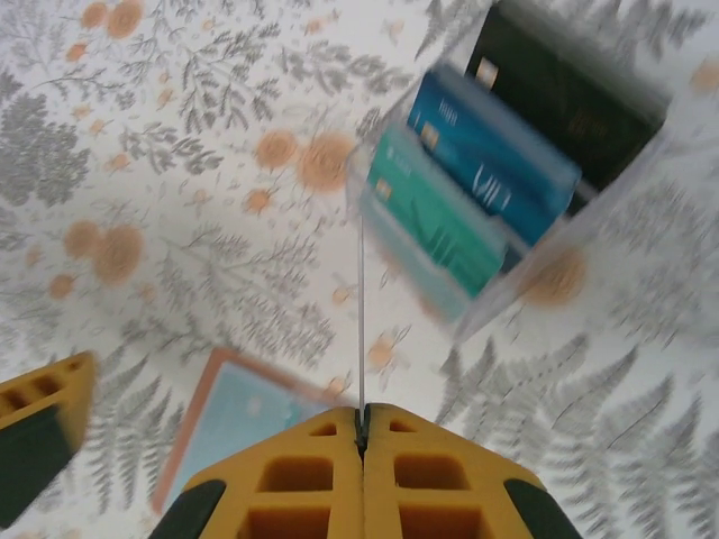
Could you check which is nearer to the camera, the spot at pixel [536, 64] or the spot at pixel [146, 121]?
the spot at pixel [536, 64]
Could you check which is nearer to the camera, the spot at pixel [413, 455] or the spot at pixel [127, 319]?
the spot at pixel [413, 455]
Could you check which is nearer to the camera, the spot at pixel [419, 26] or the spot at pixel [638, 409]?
the spot at pixel [638, 409]
